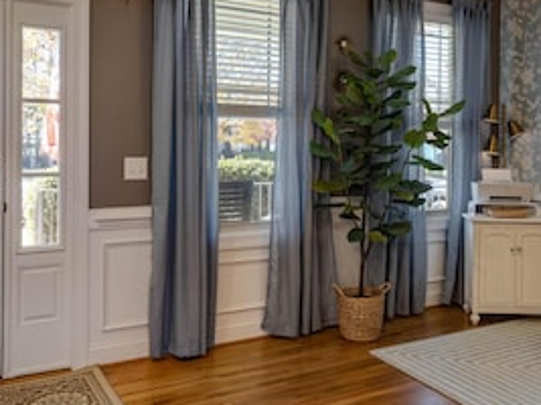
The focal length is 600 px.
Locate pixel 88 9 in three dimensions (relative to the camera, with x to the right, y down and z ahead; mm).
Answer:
(-1013, -1099, 3427)

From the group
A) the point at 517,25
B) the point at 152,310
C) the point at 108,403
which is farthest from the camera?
the point at 517,25

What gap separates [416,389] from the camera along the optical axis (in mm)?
3250

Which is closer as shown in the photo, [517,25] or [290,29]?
[290,29]

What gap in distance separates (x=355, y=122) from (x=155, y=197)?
1358mm

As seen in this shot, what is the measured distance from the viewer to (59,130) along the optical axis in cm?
349

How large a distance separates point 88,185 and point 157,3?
113 centimetres

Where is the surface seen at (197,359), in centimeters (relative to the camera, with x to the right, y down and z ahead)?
(-42, 92, 378)

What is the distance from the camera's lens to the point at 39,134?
3.45 meters

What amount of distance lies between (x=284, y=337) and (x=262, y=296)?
302mm

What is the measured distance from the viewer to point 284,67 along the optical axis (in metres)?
3.95

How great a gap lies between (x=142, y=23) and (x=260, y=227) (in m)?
1.50

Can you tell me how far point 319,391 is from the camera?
3.26 m

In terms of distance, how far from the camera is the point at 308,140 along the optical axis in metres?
4.00

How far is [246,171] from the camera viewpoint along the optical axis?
4.05 metres

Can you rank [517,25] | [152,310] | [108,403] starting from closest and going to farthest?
1. [108,403]
2. [152,310]
3. [517,25]

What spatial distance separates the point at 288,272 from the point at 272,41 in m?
1.54

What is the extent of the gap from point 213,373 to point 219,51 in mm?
1957

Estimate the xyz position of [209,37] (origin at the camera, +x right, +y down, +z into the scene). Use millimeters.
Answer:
(-363, -1023, 3681)

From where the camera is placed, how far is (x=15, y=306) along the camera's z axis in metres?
3.51

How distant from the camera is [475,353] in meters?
3.73

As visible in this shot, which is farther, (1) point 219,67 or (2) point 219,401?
(1) point 219,67

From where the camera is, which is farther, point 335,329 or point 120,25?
point 335,329
